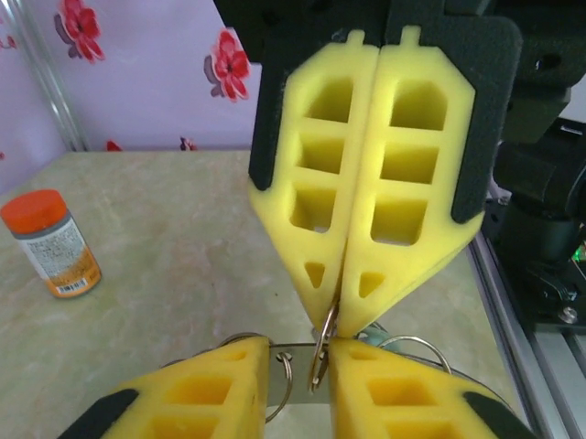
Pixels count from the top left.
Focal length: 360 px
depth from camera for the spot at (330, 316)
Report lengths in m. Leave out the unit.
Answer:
0.079
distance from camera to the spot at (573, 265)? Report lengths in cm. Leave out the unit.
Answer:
34.8
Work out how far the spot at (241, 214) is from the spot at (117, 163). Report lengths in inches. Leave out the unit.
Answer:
12.8
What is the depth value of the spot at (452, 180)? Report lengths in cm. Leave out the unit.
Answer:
7.1
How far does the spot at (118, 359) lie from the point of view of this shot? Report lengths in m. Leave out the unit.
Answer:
0.317
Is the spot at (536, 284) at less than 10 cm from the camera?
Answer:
no
